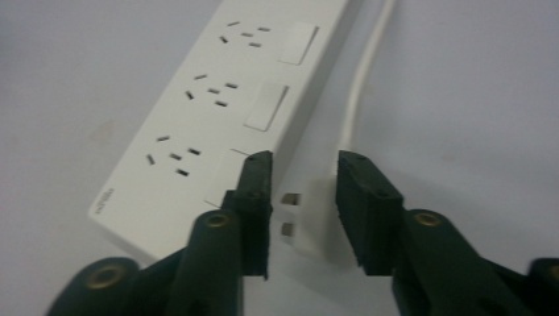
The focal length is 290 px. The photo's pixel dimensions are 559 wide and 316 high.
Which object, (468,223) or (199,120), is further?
(199,120)

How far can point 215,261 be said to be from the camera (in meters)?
0.059

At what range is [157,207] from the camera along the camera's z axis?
0.149 meters

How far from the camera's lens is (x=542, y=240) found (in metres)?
0.124

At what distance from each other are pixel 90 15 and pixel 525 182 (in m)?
0.369

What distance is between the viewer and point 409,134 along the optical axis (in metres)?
0.156

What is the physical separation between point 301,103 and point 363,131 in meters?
0.040

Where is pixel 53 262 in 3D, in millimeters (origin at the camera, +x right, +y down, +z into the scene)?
(-143, 67, 180)

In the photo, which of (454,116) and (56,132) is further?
(56,132)

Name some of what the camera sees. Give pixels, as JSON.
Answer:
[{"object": "plug", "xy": [297, 220]}]

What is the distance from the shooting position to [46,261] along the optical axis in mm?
182

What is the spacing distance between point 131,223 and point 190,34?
0.158 m

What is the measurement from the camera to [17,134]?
0.775 ft

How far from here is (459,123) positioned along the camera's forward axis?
152mm

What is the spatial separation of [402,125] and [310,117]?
0.173 ft

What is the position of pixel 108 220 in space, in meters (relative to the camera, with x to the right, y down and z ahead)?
(-0.091, 0.034, 0.153)

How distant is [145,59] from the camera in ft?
0.768

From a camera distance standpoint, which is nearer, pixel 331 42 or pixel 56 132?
pixel 331 42
